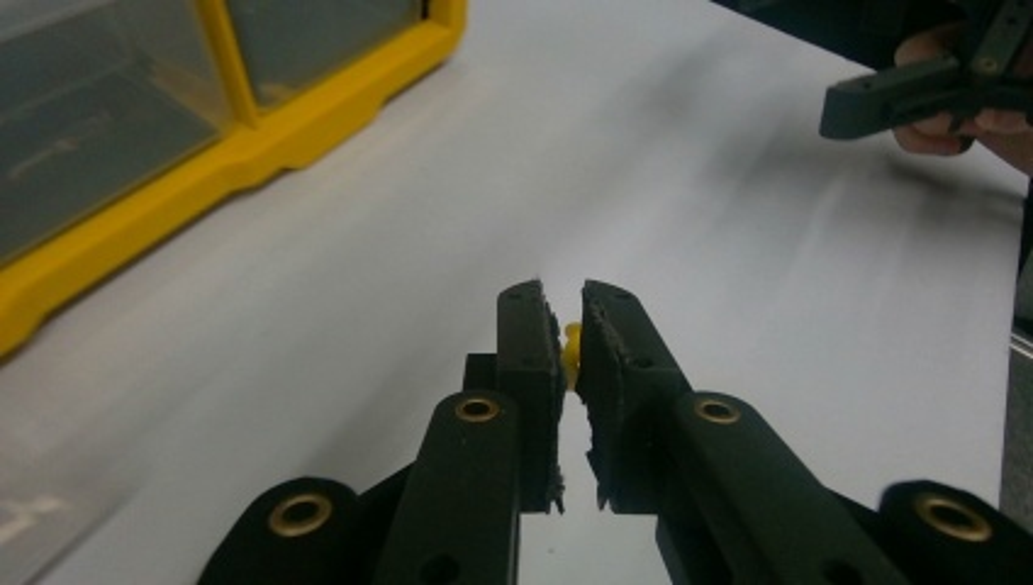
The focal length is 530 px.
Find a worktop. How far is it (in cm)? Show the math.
Location: (754, 281)
Opposite edges: (53, 320), (1018, 224)
Size in pixels = sqrt((1018 - 53)^2 + (320 - 224)^2) = 970 px
Actual size: about 46.2 cm
Distance = focal length * actual size / size in pixels = 530 * 46.2 / 970 = 25.2 cm
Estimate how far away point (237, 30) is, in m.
0.19
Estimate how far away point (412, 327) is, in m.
0.20
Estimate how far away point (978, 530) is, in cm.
5.1
